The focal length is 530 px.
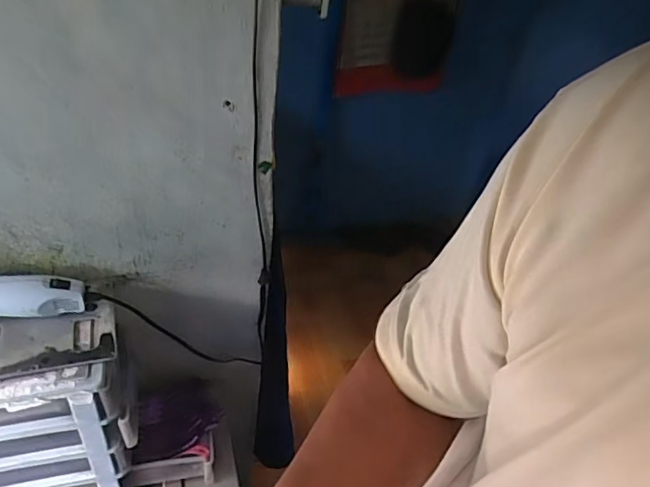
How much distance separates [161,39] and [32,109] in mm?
141

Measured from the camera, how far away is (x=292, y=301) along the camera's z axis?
1.88 metres

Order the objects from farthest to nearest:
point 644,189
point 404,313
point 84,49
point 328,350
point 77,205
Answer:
point 328,350 > point 77,205 > point 84,49 > point 404,313 > point 644,189

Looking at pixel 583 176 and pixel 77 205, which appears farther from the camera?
pixel 77 205

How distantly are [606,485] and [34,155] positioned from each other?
54.6 centimetres

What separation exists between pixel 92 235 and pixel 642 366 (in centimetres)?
56.5

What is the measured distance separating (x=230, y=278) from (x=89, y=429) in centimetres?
25.6

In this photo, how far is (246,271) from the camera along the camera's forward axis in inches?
28.17

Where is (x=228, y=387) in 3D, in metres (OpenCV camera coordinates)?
(-0.168, 0.248, 0.883)

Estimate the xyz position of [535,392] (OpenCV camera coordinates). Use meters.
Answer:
(0.093, 0.067, 0.235)

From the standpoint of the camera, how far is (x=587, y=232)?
224mm

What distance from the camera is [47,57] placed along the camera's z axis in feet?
1.53

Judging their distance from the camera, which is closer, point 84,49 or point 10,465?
point 84,49

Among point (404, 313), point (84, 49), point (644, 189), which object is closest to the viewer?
point (644, 189)

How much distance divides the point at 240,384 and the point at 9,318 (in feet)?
1.37

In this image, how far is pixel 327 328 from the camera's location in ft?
6.39

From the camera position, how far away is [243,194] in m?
0.63

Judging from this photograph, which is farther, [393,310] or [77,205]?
[77,205]

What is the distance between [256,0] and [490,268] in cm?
35.9

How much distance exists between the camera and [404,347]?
1.194 ft

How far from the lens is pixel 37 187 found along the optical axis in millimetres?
545

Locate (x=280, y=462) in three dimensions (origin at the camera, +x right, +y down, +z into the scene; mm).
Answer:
(-99, 486, 1131)

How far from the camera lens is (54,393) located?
0.53 m
